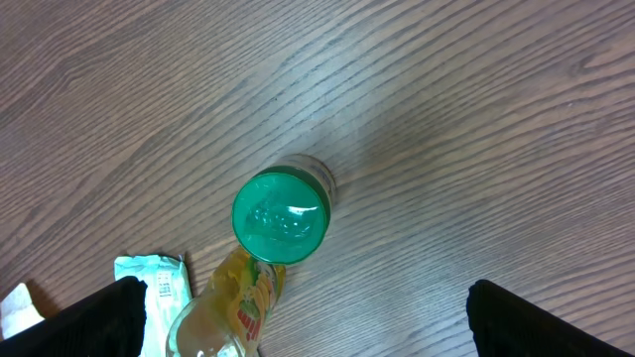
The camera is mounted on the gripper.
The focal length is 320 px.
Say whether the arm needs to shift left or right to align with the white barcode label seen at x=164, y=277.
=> left
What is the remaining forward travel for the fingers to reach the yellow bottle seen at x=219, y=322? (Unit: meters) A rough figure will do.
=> 0.08 meters along the approach axis.
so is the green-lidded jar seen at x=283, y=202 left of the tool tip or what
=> Yes
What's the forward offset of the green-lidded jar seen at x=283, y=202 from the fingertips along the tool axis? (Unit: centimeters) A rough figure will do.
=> 11 centimeters in the pointing direction.
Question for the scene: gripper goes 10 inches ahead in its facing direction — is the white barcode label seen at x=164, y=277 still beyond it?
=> No
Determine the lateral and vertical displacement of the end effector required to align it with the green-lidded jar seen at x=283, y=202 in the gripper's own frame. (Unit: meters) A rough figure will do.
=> To line the gripper up with the green-lidded jar seen at x=283, y=202 in its own frame, it should move 0.02 meters to the left and 0.03 meters down.
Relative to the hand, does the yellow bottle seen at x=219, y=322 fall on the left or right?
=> Hmm, left.
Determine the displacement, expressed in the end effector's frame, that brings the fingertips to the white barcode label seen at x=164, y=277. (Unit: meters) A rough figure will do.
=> Move 0.15 meters to the left, 0.14 meters down and 0.17 meters forward.
